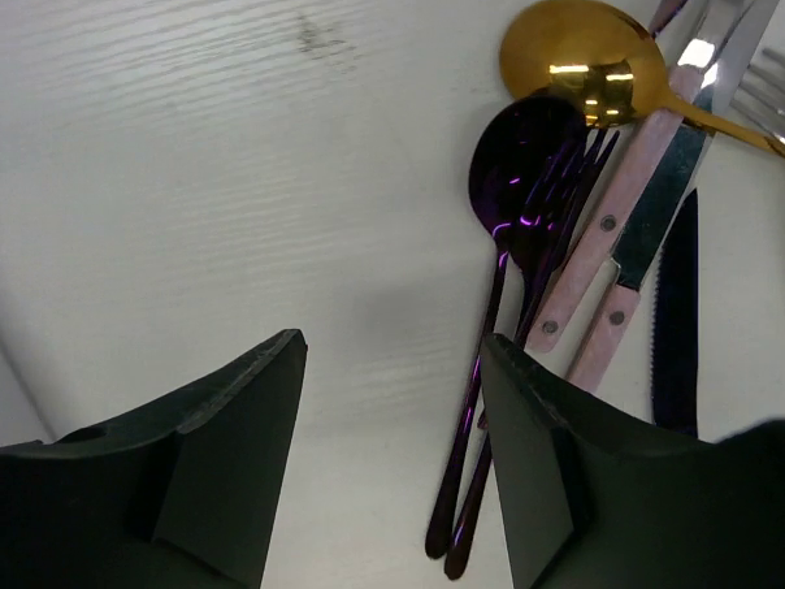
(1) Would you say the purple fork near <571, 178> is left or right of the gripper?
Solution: right
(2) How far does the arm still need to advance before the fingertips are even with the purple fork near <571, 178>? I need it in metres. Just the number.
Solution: 0.057
